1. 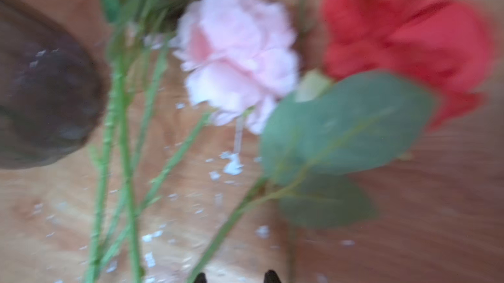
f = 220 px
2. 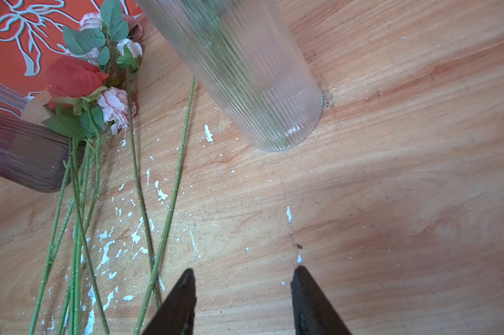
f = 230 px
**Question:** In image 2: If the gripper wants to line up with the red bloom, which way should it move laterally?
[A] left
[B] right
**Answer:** [A] left

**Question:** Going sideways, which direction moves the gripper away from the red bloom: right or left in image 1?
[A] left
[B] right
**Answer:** [A] left

